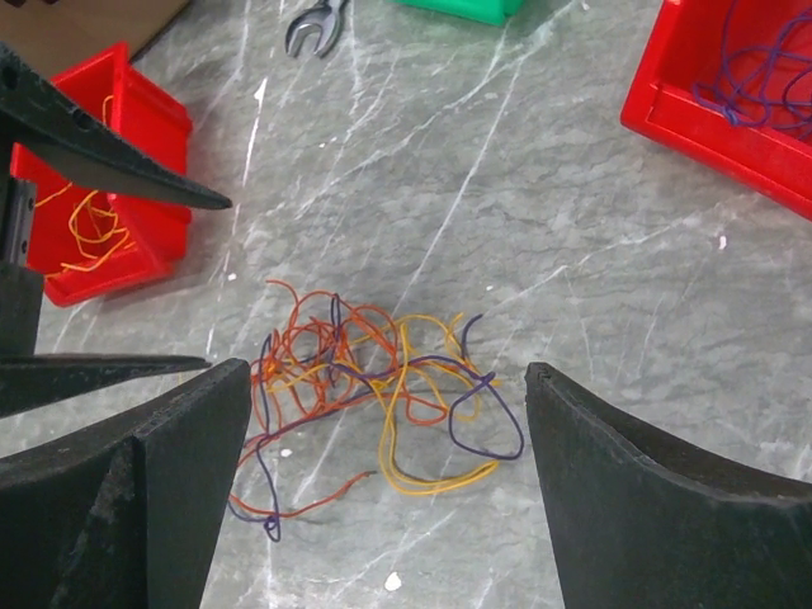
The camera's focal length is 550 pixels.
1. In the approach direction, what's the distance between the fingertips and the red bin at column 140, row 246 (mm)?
The approach-axis offset between the TCP and the red bin at column 140, row 246 is 207 millimetres.
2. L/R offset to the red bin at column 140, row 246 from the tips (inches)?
Taken left-right from the claw, the red bin at column 140, row 246 is located 7.5 inches to the left.
